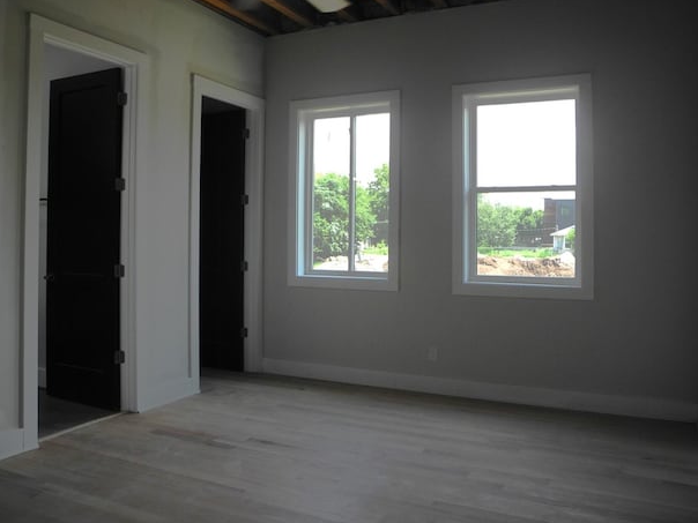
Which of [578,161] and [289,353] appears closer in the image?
[578,161]

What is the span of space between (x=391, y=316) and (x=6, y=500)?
3076 millimetres

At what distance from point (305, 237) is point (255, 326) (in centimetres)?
97

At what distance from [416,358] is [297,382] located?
1089mm

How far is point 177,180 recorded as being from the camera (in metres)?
4.52

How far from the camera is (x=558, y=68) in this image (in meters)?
4.41

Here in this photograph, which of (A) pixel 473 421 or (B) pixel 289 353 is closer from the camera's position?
(A) pixel 473 421

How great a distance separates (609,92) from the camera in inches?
167

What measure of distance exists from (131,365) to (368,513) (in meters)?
2.28

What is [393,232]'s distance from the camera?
4.96m

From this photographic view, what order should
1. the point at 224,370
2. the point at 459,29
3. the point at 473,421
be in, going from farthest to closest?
the point at 224,370
the point at 459,29
the point at 473,421

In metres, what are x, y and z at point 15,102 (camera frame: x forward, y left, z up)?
(3.31, 1.89, 0.90)

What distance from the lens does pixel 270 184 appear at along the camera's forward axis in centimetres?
551

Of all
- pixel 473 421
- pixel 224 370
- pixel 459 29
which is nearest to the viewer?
pixel 473 421

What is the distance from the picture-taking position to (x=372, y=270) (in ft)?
17.0

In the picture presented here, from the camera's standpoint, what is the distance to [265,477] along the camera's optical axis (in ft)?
9.92

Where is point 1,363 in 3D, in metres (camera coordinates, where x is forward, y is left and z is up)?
(3.24, 1.93, -0.57)

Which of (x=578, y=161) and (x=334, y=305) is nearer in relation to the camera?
(x=578, y=161)

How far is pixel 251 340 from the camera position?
5.53 metres

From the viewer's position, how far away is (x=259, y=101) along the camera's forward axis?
5.45 metres

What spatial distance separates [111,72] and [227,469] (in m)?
2.87

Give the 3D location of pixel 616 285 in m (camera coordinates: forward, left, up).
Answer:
(4.23, -1.95, -0.18)

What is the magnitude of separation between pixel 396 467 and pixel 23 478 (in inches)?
76.2
